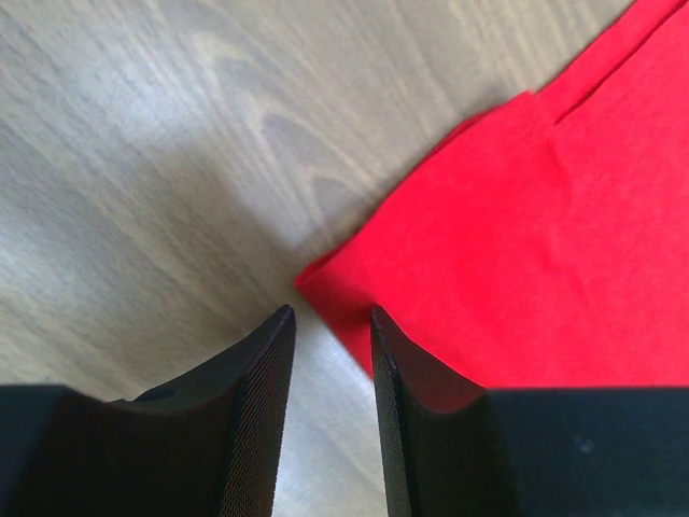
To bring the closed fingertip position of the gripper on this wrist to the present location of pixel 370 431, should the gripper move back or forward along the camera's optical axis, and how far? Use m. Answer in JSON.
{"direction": "forward", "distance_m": 0.027}

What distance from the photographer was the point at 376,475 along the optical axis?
182mm

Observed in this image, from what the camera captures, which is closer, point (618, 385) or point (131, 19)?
point (131, 19)

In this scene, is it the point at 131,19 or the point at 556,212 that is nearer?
the point at 131,19

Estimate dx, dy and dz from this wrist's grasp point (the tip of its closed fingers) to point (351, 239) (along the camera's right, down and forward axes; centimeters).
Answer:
(0.8, -2.8, 0.7)

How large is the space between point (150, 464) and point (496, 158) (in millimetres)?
164

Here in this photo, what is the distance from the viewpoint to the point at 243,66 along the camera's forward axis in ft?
0.431

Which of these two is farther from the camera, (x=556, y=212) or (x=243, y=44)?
(x=556, y=212)

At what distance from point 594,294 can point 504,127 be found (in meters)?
0.103

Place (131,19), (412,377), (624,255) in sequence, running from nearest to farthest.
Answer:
(412,377)
(131,19)
(624,255)

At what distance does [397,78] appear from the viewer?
15.1cm

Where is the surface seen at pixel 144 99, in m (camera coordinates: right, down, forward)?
(-0.060, -0.048, 0.123)

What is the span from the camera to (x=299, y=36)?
0.446 feet

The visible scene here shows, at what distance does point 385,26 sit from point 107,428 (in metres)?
0.149

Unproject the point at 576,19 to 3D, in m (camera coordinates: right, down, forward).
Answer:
(0.097, -0.103, 0.177)

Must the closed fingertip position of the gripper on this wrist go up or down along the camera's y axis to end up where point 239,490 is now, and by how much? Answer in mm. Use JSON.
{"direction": "down", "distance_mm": 24}

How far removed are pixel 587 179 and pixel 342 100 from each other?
0.125 m

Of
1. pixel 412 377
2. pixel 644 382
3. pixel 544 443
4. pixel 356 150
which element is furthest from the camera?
pixel 644 382

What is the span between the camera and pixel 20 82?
0.112 metres

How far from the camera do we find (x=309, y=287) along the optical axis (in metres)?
0.152

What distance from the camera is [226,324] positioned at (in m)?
0.145

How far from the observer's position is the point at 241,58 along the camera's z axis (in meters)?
0.131

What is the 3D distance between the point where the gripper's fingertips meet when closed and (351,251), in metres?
0.025

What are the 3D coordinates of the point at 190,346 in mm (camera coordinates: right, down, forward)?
(-53, 28, 141)

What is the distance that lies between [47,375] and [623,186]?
25.1 centimetres

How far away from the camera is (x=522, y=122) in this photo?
17.5 centimetres
